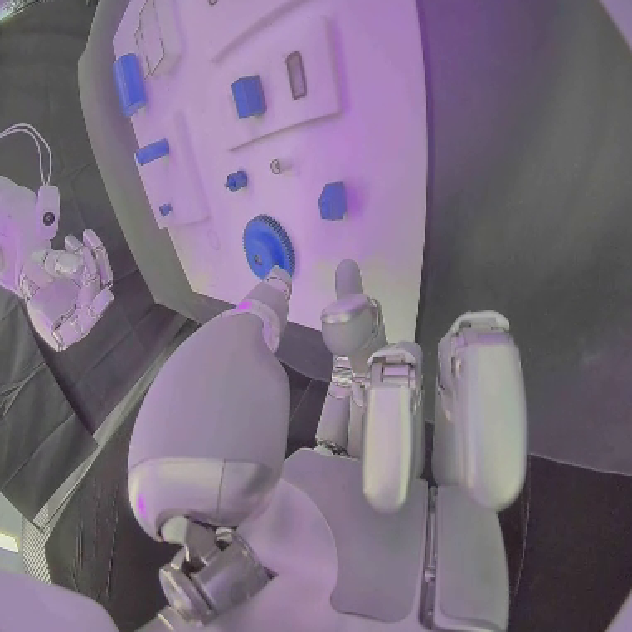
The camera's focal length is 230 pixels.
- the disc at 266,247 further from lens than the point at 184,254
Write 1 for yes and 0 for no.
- 0
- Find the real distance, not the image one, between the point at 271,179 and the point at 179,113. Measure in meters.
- Just about 0.135m.
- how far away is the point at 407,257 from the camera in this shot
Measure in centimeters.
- The point at 407,257 sits about 14.7cm away.
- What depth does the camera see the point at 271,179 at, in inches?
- Approximately 6.8in.
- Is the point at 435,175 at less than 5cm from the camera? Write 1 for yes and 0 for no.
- 0
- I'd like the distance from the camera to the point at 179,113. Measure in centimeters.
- 17.7cm.
